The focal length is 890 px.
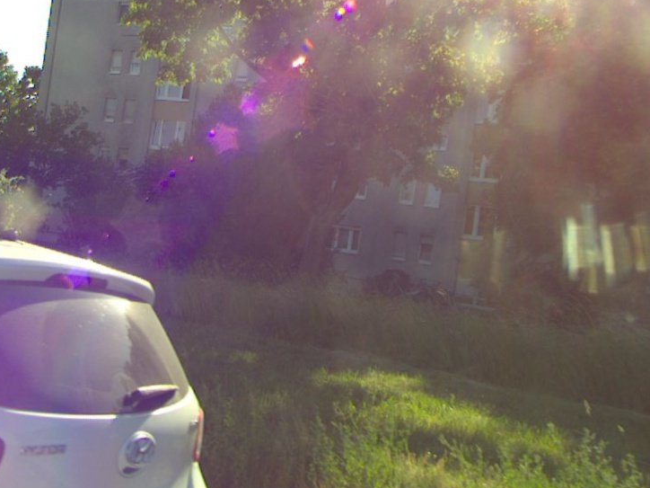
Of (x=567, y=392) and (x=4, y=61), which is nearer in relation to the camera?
(x=567, y=392)

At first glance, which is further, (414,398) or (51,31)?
(51,31)

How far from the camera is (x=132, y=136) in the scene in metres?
48.2

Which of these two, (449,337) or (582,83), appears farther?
(582,83)

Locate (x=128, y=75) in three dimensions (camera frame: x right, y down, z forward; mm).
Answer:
(-10887, -9099, 48544)

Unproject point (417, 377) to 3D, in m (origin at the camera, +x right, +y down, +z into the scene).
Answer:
(1.09, 1.60, 11.63)

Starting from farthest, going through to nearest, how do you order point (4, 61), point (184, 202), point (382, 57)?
point (4, 61)
point (184, 202)
point (382, 57)

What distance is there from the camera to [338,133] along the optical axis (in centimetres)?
1911

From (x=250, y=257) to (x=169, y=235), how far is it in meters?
3.08

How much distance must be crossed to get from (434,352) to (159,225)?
1979 centimetres

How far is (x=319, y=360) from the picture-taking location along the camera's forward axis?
11.7 m

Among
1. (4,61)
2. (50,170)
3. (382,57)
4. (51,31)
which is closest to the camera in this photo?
(382,57)

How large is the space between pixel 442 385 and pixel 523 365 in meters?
1.98

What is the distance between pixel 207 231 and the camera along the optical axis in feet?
100

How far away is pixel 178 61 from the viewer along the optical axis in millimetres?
21338

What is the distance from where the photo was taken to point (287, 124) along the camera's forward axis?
18010 millimetres

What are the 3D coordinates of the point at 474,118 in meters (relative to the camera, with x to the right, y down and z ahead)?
(6.74, -5.75, 44.37)

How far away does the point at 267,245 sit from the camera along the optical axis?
108 ft

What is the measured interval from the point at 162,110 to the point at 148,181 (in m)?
16.4

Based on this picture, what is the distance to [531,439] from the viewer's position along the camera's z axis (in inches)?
324

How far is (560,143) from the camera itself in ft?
97.3

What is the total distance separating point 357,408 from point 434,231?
119ft

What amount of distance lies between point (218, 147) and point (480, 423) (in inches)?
982
